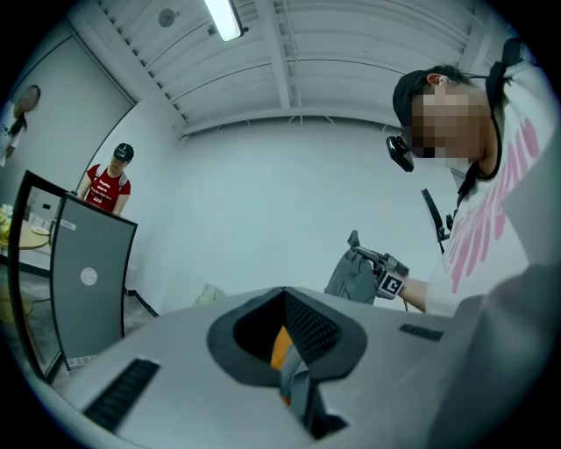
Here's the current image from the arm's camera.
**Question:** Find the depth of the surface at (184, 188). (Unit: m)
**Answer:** 1.254 m, roughly.

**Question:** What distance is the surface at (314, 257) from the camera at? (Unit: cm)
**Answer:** The camera is 83.2 cm from the surface at (314, 257).

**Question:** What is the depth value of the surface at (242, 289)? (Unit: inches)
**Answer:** Somewhere near 33.5 in.

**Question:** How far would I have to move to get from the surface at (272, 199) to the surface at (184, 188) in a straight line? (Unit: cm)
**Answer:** ~104.4 cm

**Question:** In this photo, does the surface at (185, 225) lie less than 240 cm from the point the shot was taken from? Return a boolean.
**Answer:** True

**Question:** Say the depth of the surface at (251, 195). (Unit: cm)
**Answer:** Its depth is about 104.7 cm.

